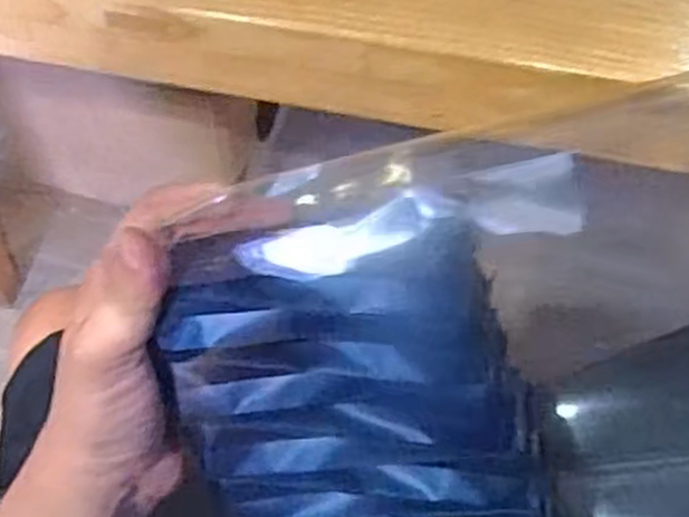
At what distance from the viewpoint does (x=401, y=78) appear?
2.078 ft

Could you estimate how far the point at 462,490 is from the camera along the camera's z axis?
1.157 ft

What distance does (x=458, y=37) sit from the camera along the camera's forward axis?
2.013 ft

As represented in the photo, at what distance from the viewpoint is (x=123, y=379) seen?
1.120 feet

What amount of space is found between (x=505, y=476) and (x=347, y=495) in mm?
68

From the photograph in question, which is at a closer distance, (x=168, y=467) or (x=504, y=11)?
(x=168, y=467)

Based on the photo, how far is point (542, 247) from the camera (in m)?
1.374

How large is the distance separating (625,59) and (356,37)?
18.5cm

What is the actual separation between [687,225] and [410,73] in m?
0.820

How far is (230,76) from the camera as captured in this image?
2.188 ft

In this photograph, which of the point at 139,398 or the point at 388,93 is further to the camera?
the point at 388,93

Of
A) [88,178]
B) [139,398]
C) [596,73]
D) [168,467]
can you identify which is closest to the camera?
[139,398]

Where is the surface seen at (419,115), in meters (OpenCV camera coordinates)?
(0.056, -0.108, 0.659)

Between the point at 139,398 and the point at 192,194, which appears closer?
the point at 139,398

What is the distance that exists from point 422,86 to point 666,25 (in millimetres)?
174

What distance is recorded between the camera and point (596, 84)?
60.1cm

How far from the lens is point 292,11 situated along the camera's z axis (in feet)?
2.029

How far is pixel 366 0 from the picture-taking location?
627 millimetres

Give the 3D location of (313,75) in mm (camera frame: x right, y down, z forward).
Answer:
(-24, -138, 647)

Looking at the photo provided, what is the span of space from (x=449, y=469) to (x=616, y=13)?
405mm

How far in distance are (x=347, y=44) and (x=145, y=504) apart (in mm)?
362

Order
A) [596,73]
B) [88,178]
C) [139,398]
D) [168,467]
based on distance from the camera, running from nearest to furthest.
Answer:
[139,398] < [168,467] < [596,73] < [88,178]

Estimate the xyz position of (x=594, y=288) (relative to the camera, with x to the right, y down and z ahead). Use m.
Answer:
(0.377, 0.042, 1.375)
